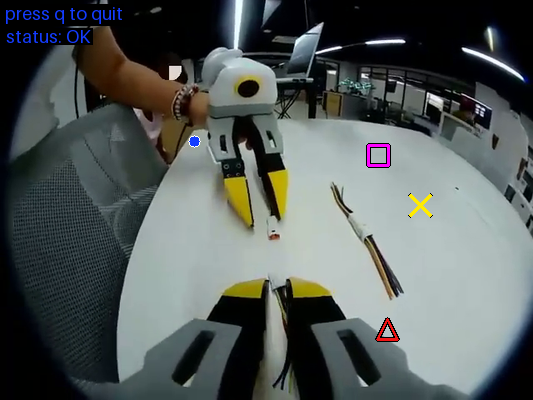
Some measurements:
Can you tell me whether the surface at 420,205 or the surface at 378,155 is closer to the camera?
The surface at 420,205.
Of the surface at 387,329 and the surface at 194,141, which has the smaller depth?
The surface at 387,329.
